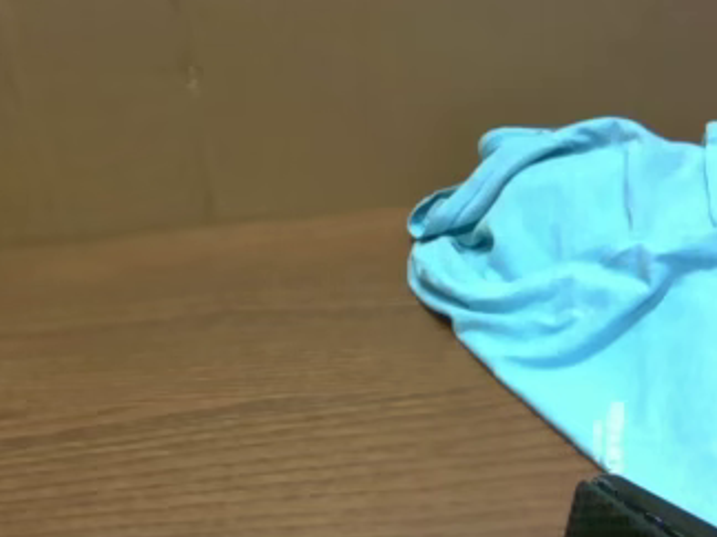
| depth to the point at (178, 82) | 57.3 centimetres. |
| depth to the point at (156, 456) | 37.4 centimetres. |
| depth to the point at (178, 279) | 55.0 centimetres. |
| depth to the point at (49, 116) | 57.8 centimetres. |
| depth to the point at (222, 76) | 57.2 centimetres. |
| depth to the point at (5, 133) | 58.3 centimetres. |
